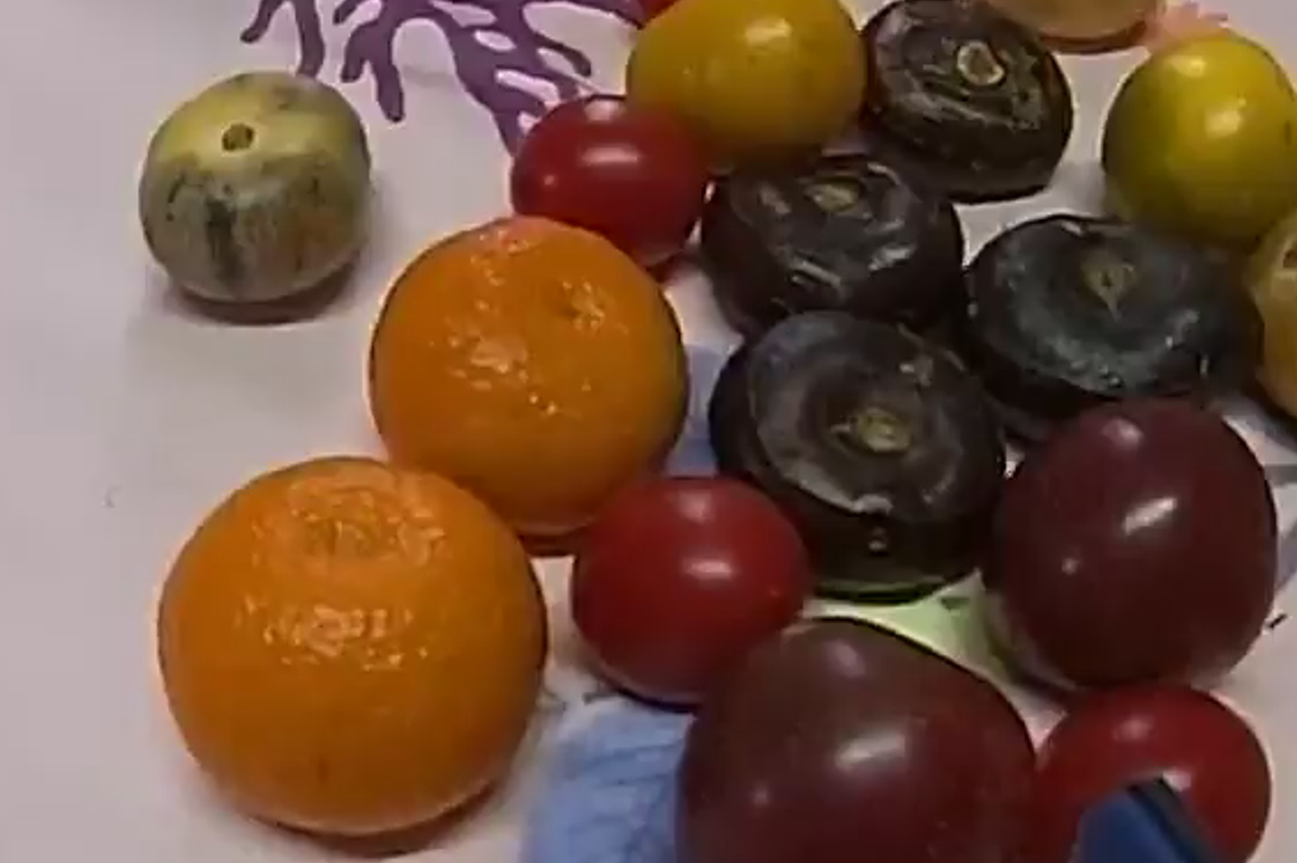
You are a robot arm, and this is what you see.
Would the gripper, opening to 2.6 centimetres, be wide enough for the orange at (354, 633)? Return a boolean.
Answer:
false
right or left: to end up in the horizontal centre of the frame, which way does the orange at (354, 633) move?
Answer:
right
